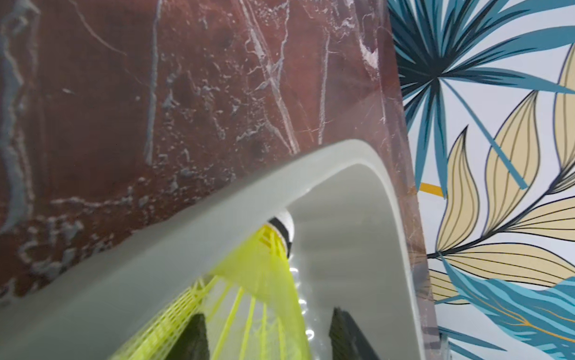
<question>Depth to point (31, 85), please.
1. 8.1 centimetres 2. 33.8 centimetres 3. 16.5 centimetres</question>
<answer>1</answer>
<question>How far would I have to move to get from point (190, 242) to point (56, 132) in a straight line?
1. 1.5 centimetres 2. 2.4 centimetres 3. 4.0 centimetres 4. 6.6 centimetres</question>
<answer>4</answer>
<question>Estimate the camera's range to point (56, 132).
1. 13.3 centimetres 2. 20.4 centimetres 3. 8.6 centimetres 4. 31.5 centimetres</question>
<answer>3</answer>
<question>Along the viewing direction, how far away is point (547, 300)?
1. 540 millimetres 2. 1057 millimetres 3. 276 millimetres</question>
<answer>1</answer>
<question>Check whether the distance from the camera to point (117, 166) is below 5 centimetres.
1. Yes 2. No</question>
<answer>2</answer>
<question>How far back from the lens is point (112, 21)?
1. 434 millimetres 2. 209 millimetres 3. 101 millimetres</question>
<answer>3</answer>
